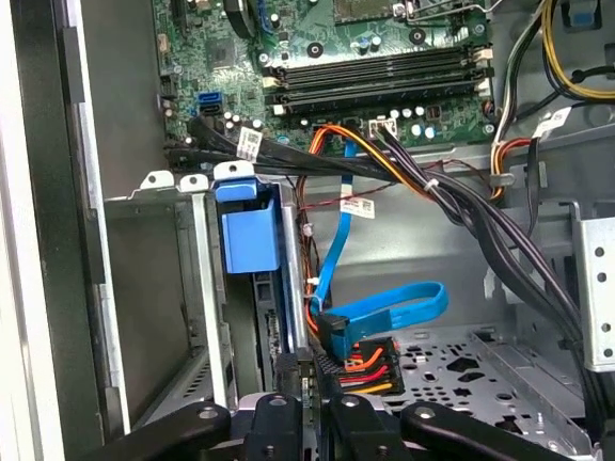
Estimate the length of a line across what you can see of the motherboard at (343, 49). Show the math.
True span ≈ 24.4 cm
Edge pixels: (158, 49), (490, 49)
Span in the image = 490 − 158 = 332 px
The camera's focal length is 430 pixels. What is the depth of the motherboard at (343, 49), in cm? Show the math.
Distance = focal length × true span ÷ span in the image = 430 × 24.4 ÷ 332 = 31.6 cm
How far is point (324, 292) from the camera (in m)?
0.265
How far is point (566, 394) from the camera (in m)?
0.224
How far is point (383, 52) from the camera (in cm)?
31.2
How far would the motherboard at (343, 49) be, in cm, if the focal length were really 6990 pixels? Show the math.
Distance = focal length × true span ÷ span in the image = 6990 × 24.4 ÷ 332 = 513.7 cm
